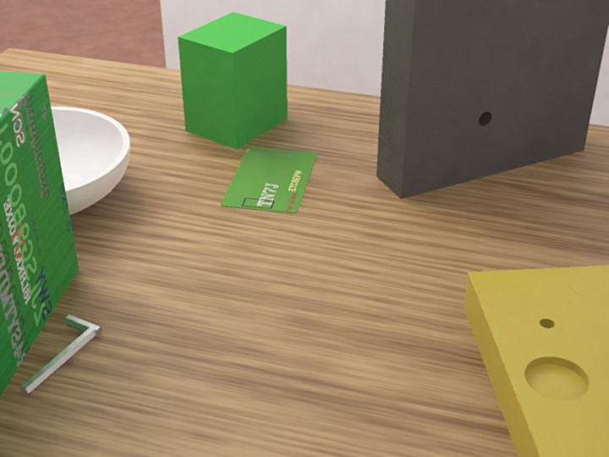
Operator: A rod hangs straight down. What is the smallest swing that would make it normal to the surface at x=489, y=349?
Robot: Approx. 90 degrees.
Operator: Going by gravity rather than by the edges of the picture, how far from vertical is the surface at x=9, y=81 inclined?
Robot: Approx. 90 degrees.
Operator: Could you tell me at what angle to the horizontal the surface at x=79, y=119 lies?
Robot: Approx. 82 degrees.
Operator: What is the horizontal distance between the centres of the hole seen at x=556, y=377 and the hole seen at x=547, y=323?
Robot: Approx. 4 centimeters.
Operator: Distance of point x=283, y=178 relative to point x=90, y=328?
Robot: Approx. 20 centimeters.
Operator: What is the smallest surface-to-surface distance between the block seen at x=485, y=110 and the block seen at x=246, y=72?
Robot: Approx. 11 centimeters.
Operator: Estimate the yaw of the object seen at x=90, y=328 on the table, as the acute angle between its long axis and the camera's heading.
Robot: Approx. 29 degrees.
